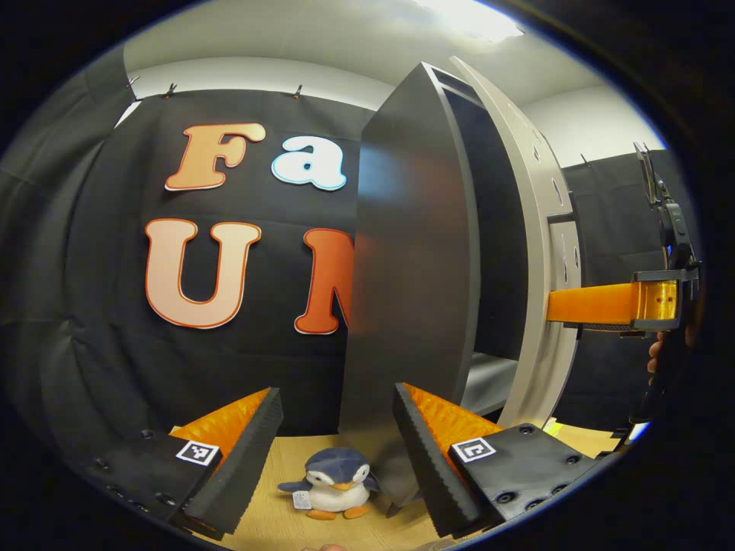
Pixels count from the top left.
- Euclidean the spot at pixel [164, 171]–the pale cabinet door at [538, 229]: 850 mm.
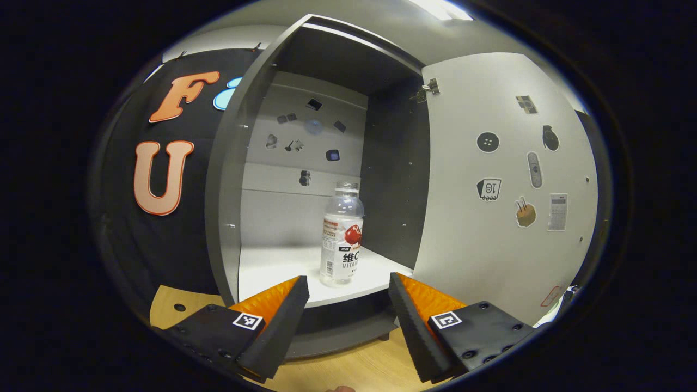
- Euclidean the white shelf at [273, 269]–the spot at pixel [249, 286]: 79 mm.
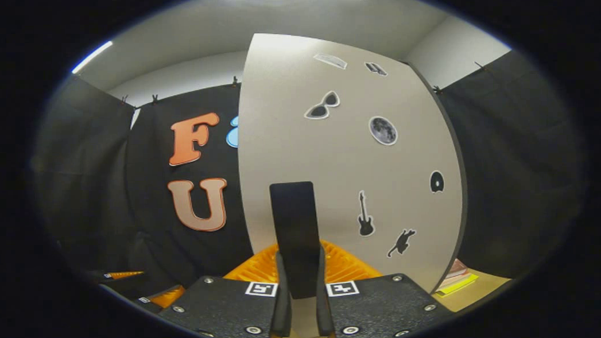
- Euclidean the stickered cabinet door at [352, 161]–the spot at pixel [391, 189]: 63 mm.
